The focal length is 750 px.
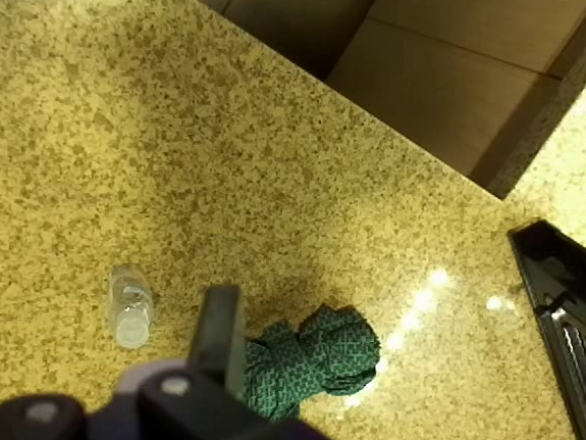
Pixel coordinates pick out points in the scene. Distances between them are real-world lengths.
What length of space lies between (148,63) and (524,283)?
1.338ft

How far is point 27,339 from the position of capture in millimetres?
636

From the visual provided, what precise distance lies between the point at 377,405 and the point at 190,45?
39.5 centimetres

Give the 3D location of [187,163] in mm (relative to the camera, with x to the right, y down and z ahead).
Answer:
(-87, -46, 616)

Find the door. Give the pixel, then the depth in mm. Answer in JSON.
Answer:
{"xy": [572, 324], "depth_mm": 654}

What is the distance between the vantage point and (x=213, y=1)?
1.414m

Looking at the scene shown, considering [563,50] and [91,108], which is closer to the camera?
[91,108]

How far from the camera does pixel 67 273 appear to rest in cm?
62.5

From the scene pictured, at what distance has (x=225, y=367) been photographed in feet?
0.411

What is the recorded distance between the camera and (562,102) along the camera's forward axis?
696mm

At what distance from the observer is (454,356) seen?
2.445 feet

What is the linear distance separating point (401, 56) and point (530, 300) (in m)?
0.570

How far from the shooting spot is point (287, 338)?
2.195 feet

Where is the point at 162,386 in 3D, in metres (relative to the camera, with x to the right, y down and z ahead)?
(-0.020, 0.025, 0.113)

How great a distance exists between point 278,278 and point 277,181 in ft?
0.298

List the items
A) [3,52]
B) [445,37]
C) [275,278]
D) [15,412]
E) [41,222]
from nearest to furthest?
[15,412] → [3,52] → [41,222] → [275,278] → [445,37]

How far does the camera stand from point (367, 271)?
68.9cm

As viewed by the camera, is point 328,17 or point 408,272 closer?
point 408,272
